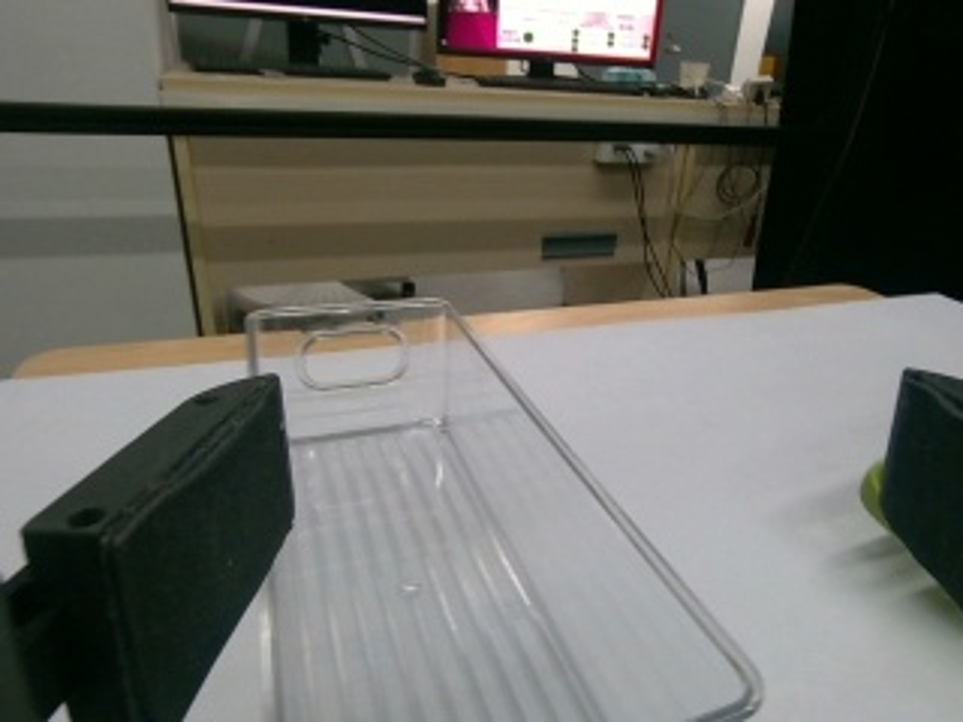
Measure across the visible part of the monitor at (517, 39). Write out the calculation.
True size ≈ 60.2 cm
Edges: (437, 39), (657, 39)
Size in pixels = 657 - 437 = 220 px
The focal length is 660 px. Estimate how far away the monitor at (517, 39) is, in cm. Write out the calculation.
Distance from the camera = focal length × true size / size in pixels = 660 × 60.2 / 220 = 180.6 cm
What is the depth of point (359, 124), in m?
1.072
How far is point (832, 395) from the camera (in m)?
0.440
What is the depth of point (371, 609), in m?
0.246
